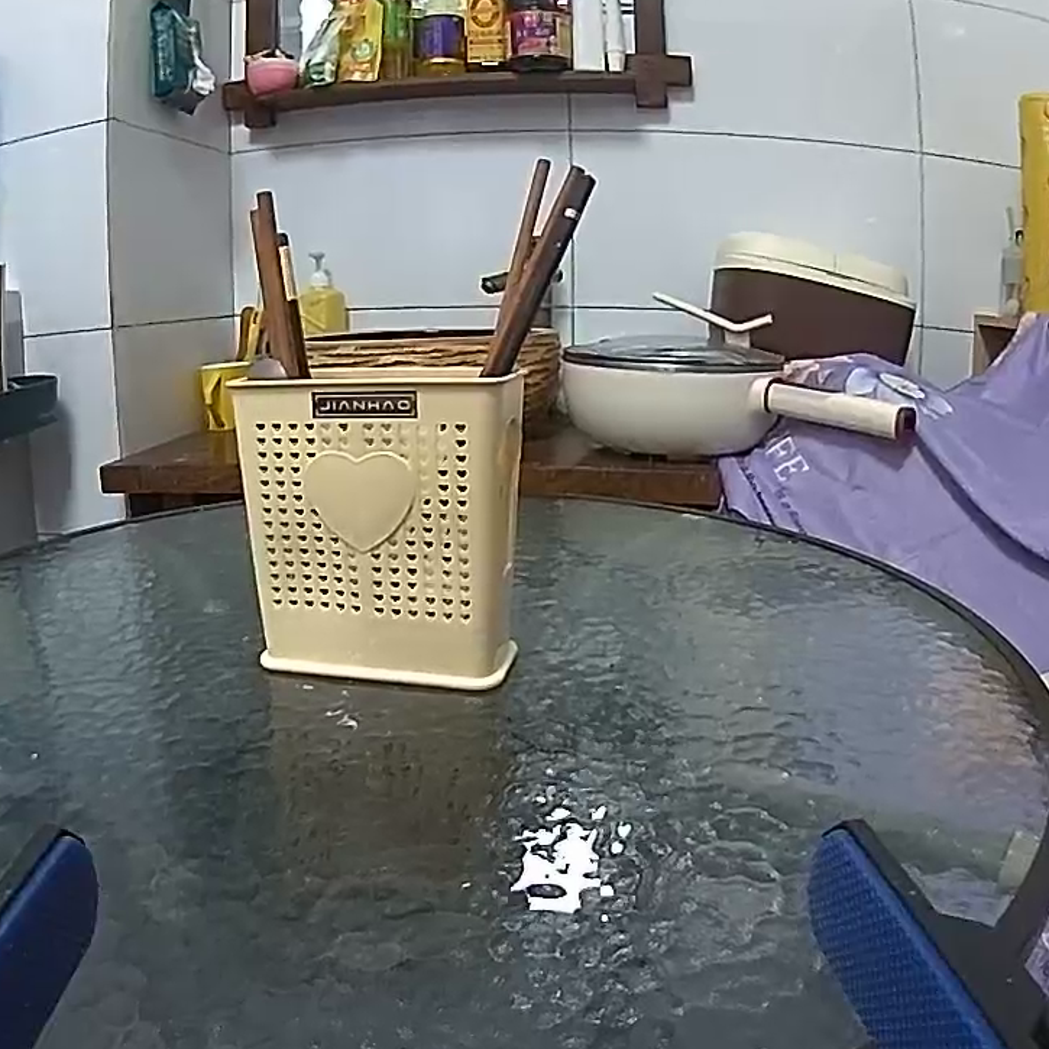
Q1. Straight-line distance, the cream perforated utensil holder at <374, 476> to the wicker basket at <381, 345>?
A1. 67.3cm

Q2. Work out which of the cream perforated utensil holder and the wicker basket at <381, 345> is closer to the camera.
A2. The cream perforated utensil holder

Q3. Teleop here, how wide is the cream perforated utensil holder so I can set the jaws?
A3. 13.5cm

